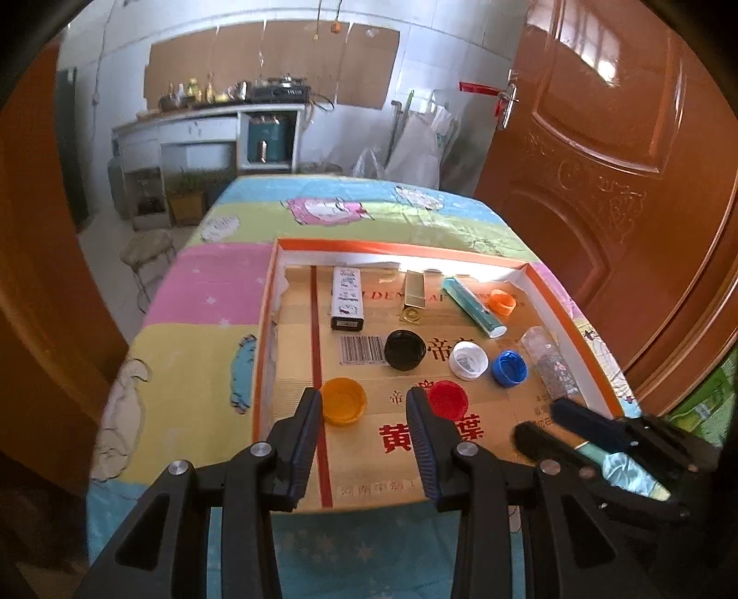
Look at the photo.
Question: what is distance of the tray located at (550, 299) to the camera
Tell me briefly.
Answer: 27.9 centimeters, roughly.

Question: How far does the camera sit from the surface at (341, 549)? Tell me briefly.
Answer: Somewhere near 11.8 centimeters.

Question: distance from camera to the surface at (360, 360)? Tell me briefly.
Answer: Approximately 20.4 centimeters.

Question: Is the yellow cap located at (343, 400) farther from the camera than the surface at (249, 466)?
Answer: Yes.

